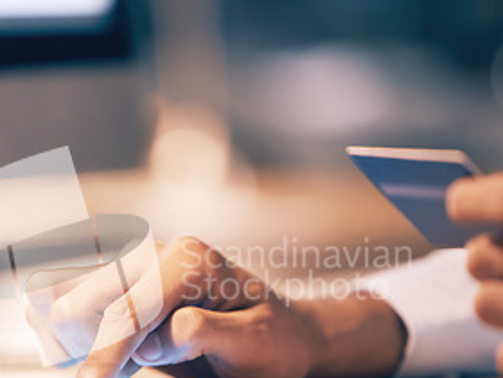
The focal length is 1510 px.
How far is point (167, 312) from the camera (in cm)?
73.1
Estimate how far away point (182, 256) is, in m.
0.750
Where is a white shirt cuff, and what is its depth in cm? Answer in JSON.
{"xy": [441, 317], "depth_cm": 90.0}
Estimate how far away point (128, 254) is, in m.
0.725
